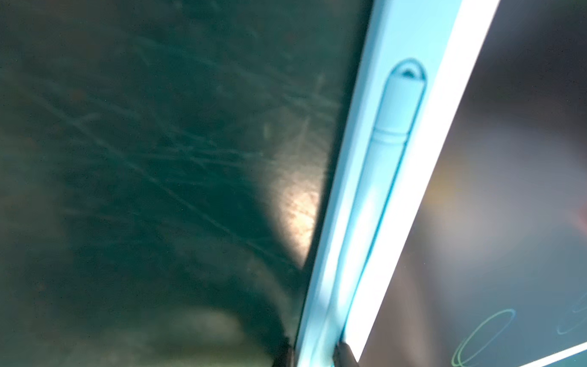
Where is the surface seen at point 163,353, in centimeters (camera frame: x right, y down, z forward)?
(-3.6, 4.4, 8.6)

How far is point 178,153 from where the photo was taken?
59 mm

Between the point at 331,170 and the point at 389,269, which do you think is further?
the point at 389,269

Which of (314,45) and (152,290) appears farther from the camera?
(152,290)

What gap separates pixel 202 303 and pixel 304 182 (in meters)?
0.042

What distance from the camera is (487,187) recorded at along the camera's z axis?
82mm

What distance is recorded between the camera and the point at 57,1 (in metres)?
0.043

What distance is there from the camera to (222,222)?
69 millimetres

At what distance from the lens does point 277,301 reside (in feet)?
0.288

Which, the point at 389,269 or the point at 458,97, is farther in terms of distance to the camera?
the point at 389,269

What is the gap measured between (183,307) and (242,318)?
1.7cm

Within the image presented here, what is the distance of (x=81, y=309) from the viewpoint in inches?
2.82

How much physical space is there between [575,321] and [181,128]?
23.6cm

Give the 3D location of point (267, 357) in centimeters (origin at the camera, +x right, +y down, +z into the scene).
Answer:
(-0.8, 5.5, 10.0)

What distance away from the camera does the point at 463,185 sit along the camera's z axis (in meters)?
0.079

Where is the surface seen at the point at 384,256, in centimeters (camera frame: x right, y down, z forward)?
(2.8, 2.1, 8.6)

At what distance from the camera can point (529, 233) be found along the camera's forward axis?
10.0 cm

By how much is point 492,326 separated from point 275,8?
0.158m

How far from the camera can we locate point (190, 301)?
0.079 meters

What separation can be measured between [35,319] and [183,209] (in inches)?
1.58

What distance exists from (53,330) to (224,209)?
47 millimetres
